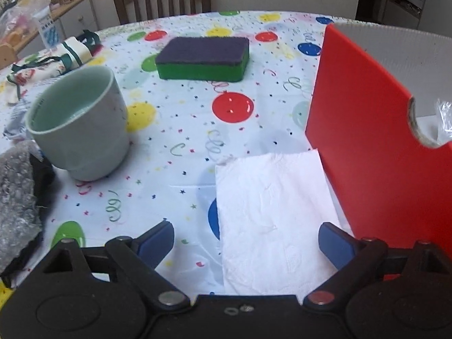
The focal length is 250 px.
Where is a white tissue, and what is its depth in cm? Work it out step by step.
Location: (274, 201)
Endpoints: (220, 233), (338, 223)
Apparent size = √((338 - 220)² + (233 - 223)²) = 118 px
Real size ≈ 8.0 cm
Distance from the camera = focal length × real size / apparent size = 250 × 8.0 / 118 = 16.9 cm
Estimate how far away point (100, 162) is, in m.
0.174
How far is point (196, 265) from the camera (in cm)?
14.9
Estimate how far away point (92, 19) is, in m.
0.828
